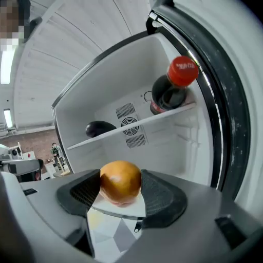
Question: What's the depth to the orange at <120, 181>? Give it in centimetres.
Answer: 9.7cm

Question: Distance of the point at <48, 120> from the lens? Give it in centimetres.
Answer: 264.8cm

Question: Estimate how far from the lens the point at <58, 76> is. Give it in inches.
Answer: 46.9in

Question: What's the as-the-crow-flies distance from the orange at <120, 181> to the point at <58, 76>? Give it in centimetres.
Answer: 254.5cm

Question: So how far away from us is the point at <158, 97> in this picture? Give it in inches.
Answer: 4.9in

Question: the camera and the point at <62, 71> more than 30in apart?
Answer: Yes

